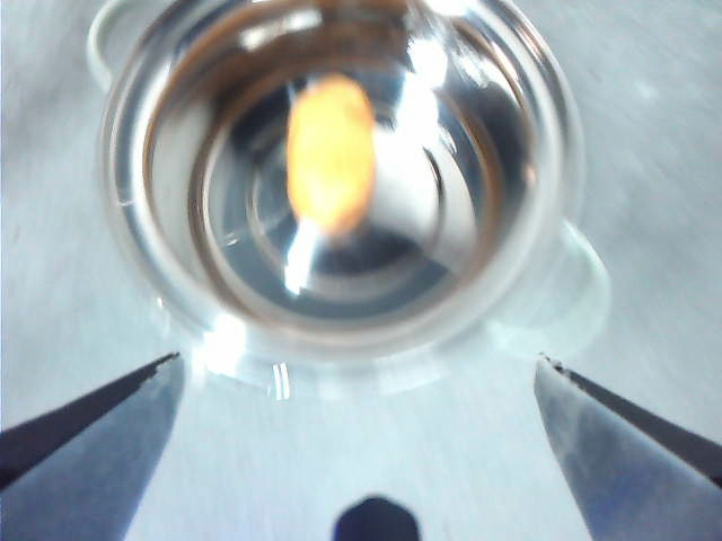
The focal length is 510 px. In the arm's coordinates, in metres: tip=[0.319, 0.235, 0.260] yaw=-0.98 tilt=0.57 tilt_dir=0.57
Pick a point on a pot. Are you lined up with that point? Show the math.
Pot: pixel (254, 248)
Spot straight below the gripper: (364, 368)
Offset right in the image ≈ -0.075 m
Offset up in the image ≈ 0.078 m
Image right, in the arm's axes = (cos(yaw), sin(yaw)) = (cos(-0.98), sin(-0.98)) = (0.557, -0.830)
Image up, in the arm's axes = (-sin(yaw), cos(yaw)) = (0.830, 0.557)
Move = offset right × image right + offset up × image up = -0.075 × (0.557, -0.830) + 0.078 × (0.830, 0.557) = (0.023, 0.106) m
Target = tip + move = (0.319, 0.235) + (0.023, 0.106) = (0.342, 0.341) m
Distance to move = √(0.023² + 0.106²) = 0.108 m
Lined up (within 0.02 m)? 0.108 ≥ 0.02, so no
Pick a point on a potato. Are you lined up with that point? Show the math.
Potato: pixel (331, 152)
Spot straight below the gripper: (364, 368)
Offset right in the image ≈ -0.020 m
Offset up in the image ≈ 0.117 m
Image right, in the arm's axes = (cos(yaw), sin(yaw)) = (cos(-0.98), sin(-0.98)) = (0.557, -0.830)
Image up, in the arm's axes = (-sin(yaw), cos(yaw)) = (0.830, 0.557)
Move = offset right × image right + offset up × image up = -0.020 × (0.557, -0.830) + 0.117 × (0.830, 0.557) = (0.086, 0.082) m
Target = tip + move = (0.319, 0.235) + (0.086, 0.082) = (0.405, 0.317) m
Distance to move = √(0.086² + 0.082²) = 0.119 m
Lined up (within 0.02 m)? 0.119 ≥ 0.02, so no
